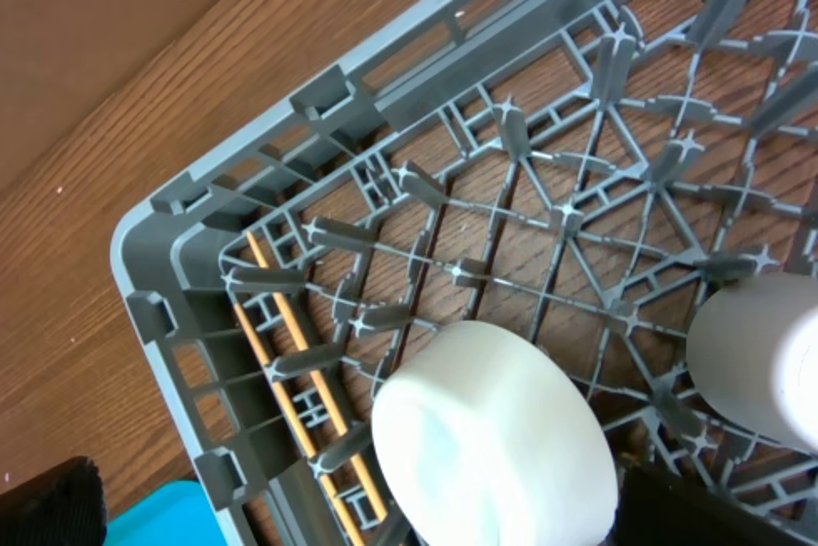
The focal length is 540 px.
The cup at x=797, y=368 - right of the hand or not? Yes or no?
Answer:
yes
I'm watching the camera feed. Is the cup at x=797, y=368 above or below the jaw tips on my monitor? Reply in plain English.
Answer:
The cup at x=797, y=368 appears above the jaw tips in the photo.
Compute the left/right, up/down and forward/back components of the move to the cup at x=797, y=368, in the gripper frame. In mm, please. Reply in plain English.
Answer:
In the tool frame, the offset from the fingertips to the cup at x=797, y=368 is 145 millimetres right, 26 millimetres down and 80 millimetres forward.
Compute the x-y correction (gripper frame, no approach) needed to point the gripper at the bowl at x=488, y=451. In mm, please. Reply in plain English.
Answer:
To line the gripper up with the bowl at x=488, y=451 in its own frame, it should move 48 millimetres right and 69 millimetres down.
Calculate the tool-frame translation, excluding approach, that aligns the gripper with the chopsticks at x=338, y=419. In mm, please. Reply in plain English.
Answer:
The sideways and vertical offset from the gripper's axis to the chopsticks at x=338, y=419 is 14 millimetres left and 139 millimetres down.
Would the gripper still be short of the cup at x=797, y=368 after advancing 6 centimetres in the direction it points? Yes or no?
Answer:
yes
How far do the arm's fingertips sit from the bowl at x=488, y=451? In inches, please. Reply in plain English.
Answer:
The distance separating the bowl at x=488, y=451 from the fingertips is 4.8 inches.
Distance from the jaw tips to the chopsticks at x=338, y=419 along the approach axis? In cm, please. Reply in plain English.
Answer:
In the pointing direction, the distance still to close between the jaws and the chopsticks at x=338, y=419 is 19.7 centimetres.
